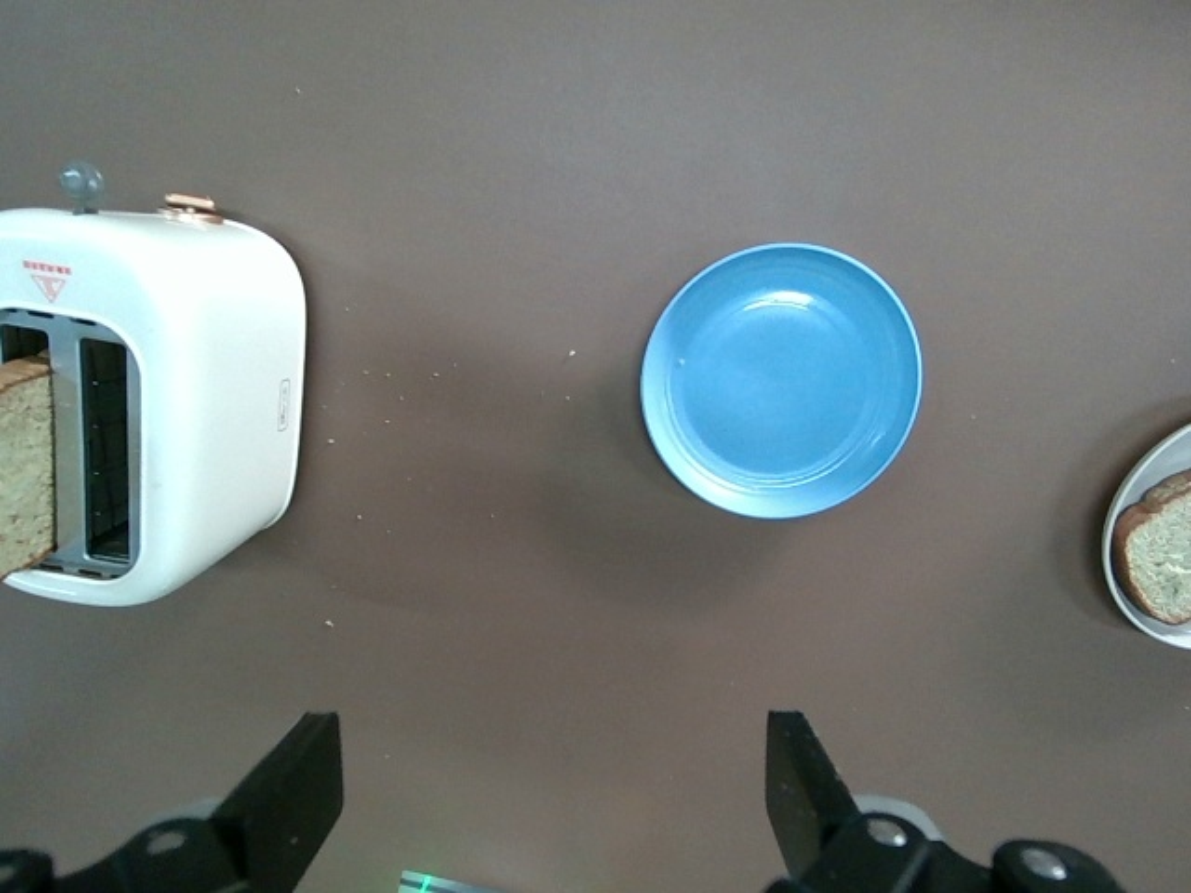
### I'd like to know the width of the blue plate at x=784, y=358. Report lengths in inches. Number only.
7.7

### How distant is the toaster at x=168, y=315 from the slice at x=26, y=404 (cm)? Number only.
8.6

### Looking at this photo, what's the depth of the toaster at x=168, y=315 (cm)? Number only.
37.4

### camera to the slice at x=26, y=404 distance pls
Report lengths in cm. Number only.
37.2

